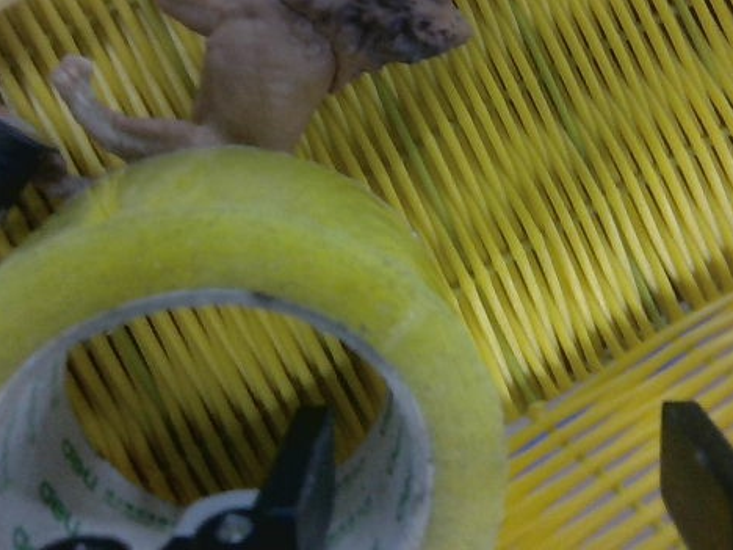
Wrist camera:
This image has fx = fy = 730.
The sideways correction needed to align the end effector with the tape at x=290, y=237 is 3.7cm to the left.
